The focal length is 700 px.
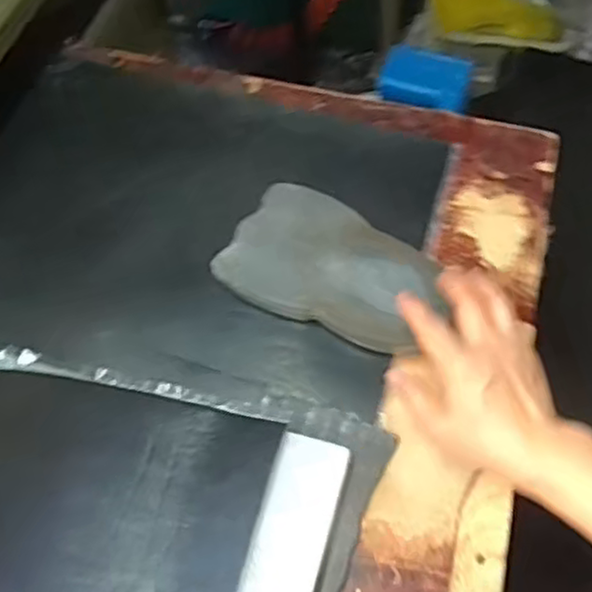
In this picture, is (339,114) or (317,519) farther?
(339,114)

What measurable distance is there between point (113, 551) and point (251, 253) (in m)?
0.240

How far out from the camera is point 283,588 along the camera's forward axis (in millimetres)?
460

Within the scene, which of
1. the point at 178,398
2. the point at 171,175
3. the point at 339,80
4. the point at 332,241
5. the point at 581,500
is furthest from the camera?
the point at 339,80

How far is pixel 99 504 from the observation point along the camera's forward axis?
47.9 cm

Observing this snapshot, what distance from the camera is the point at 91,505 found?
0.480m

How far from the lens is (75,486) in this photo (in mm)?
489

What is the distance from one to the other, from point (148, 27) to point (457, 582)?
732mm

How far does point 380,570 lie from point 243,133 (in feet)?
1.320

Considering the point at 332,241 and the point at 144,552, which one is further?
the point at 332,241

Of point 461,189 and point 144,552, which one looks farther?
point 461,189

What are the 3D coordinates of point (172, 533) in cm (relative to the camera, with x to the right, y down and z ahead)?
(-8.0, 15.5, 46.7)

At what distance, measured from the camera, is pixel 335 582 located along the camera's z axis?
1.554ft

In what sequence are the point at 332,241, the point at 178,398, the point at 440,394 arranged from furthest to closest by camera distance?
the point at 332,241
the point at 178,398
the point at 440,394

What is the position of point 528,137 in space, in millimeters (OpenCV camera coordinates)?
(226, -153, 655)

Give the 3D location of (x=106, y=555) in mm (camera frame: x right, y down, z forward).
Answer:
(-120, 166, 463)

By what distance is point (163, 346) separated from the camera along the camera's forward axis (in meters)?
0.554

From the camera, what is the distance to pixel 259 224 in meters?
0.587

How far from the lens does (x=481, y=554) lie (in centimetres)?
46.2

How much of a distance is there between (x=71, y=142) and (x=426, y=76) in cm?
65.1

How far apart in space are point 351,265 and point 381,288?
1.28 inches

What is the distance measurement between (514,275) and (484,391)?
0.592ft

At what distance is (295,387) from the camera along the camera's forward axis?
54.2cm
